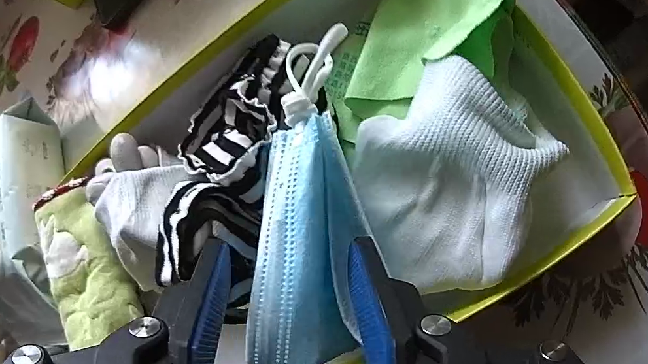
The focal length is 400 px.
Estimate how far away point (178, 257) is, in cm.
13.6
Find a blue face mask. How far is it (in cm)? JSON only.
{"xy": [313, 215], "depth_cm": 11.9}
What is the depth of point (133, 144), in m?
0.20
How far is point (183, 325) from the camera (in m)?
0.08
